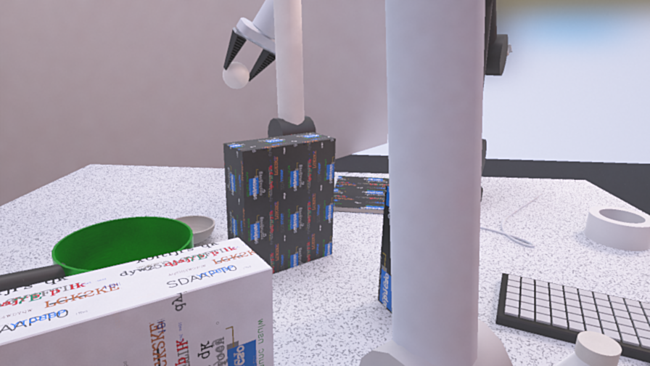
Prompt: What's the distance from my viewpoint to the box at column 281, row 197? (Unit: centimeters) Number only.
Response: 66.2

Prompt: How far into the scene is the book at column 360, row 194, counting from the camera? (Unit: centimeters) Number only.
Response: 103.3

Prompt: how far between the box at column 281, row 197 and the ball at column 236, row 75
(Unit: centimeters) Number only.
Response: 53.7

